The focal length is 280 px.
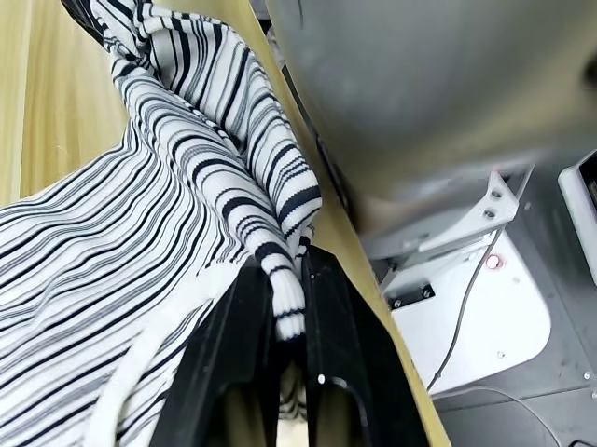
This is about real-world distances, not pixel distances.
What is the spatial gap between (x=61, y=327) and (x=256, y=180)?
0.496 ft

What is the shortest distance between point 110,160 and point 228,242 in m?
0.126

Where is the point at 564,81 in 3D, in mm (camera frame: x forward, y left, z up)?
(78, -74, 45)

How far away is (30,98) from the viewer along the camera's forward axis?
270 millimetres

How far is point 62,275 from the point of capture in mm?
171

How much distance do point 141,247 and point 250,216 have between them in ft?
0.402

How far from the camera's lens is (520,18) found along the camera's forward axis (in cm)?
7.2

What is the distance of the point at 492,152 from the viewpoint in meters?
0.106

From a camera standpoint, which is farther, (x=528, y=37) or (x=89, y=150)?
(x=89, y=150)

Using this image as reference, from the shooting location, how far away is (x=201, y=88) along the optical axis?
5.43 inches

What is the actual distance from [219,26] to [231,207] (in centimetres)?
9.9

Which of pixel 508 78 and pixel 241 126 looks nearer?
pixel 508 78

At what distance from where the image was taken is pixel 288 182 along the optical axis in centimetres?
8.6

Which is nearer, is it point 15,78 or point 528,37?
point 528,37

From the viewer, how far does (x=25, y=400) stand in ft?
0.478

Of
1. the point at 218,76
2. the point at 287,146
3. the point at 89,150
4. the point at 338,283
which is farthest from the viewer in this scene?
the point at 89,150

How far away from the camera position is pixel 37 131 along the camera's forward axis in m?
0.250

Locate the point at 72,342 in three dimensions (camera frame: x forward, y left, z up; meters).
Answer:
(0.156, 0.126, -0.057)

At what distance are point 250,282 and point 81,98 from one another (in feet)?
0.988

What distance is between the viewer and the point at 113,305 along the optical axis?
160 mm

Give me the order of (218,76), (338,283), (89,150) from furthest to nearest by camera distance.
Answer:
(89,150) → (218,76) → (338,283)

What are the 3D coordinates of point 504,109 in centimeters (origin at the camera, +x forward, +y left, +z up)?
(9.2, -6.6, 4.2)

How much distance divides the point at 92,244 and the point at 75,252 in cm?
1.1
